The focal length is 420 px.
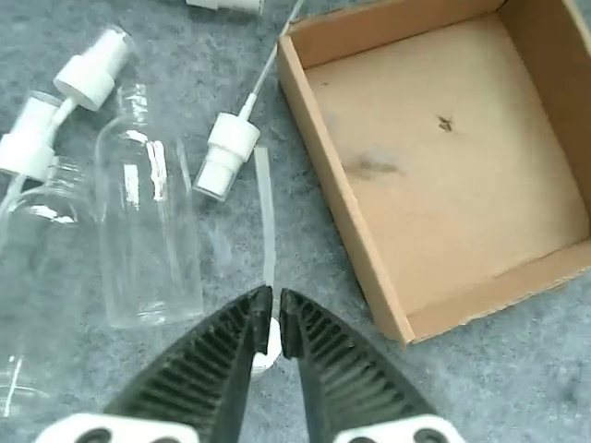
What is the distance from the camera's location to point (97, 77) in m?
0.206

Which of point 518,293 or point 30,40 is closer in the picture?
point 518,293

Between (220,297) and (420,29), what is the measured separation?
0.191 m

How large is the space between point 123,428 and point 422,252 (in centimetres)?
18.8

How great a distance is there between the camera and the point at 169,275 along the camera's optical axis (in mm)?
214

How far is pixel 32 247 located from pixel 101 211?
0.120 ft

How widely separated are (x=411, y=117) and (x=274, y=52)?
8.7 centimetres

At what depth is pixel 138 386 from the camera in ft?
0.279

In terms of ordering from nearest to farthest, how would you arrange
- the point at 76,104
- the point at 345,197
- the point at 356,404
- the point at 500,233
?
the point at 356,404 → the point at 345,197 → the point at 76,104 → the point at 500,233

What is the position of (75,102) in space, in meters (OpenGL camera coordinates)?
(-0.117, 0.060, -0.212)

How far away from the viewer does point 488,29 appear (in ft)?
0.847

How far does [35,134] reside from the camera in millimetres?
201

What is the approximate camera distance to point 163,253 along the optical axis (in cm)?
21.6

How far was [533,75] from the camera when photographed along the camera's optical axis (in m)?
0.255

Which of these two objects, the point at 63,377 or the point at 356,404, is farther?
the point at 63,377

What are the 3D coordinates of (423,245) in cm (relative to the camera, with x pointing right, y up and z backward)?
(6.5, -1.3, -23.2)

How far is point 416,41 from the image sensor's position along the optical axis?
0.250 meters

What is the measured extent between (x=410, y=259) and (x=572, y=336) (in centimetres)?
10.5

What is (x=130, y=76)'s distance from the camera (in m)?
0.228

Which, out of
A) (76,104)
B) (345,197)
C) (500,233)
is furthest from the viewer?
(500,233)

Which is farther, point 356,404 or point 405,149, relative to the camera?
point 405,149

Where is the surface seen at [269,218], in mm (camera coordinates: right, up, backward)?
(-20, 2, -225)

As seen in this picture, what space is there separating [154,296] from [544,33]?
26.0 centimetres
